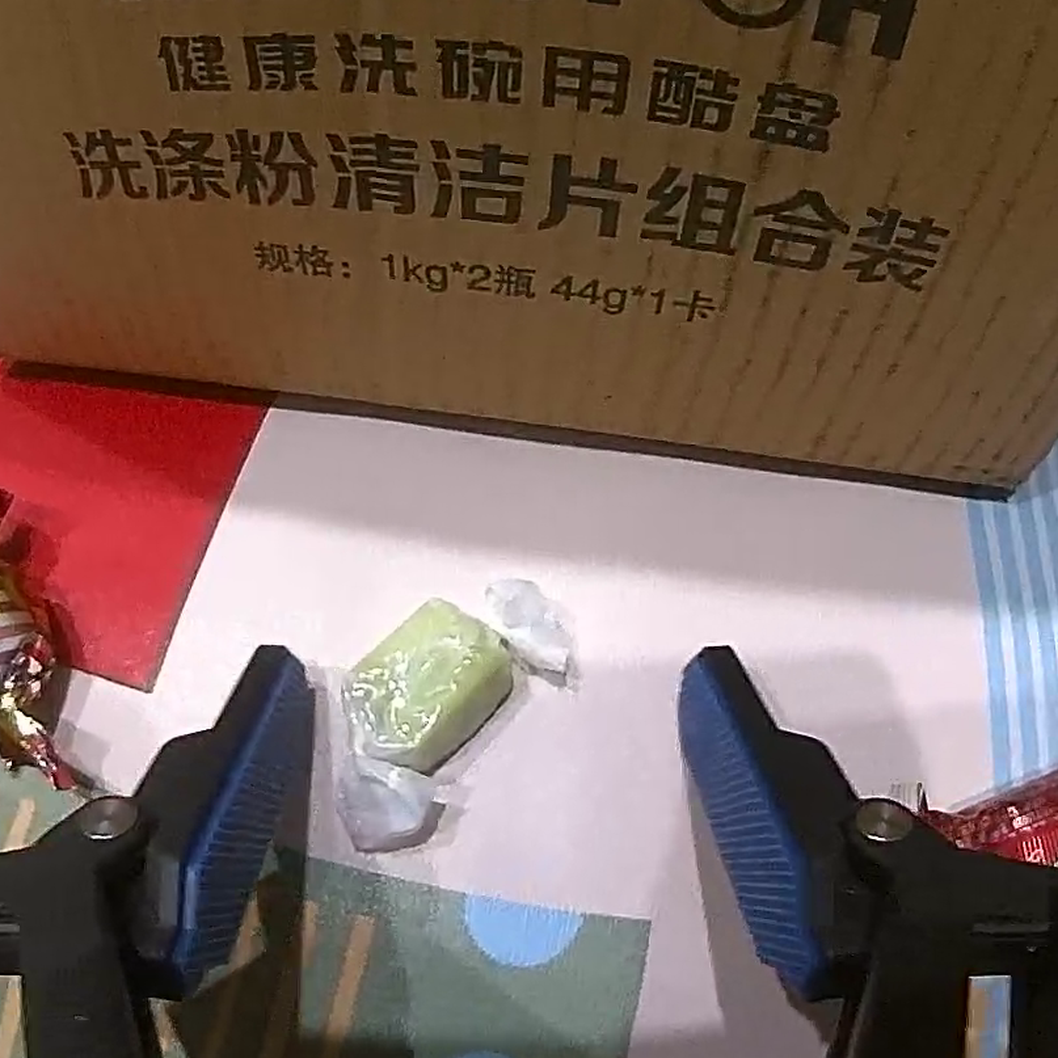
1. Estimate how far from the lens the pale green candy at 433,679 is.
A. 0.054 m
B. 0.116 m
B. 0.116 m
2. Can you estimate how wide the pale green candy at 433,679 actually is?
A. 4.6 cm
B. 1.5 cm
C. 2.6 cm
C. 2.6 cm
